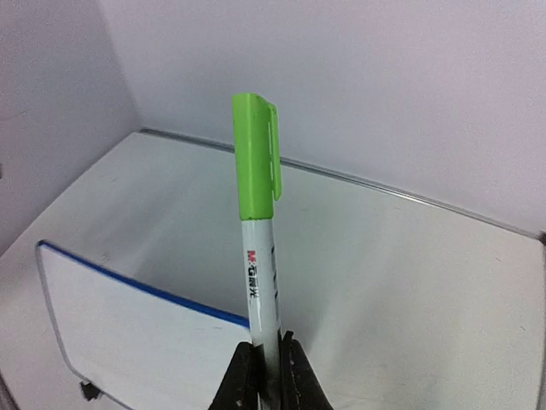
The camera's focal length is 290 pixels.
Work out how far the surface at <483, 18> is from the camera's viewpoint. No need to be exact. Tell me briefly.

The depth of the surface at <483, 18> is 0.26 meters.

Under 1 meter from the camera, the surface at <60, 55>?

yes

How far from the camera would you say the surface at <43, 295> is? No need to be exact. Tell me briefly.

The estimated depth of the surface at <43, 295> from the camera is 0.46 meters.

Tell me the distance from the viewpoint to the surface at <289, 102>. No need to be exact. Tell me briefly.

The surface at <289, 102> lies at roughly 0.55 meters from the camera.

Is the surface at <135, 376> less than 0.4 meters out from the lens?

yes

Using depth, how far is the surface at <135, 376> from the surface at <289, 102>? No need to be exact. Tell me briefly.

The distance from the surface at <135, 376> to the surface at <289, 102> is 0.52 meters.

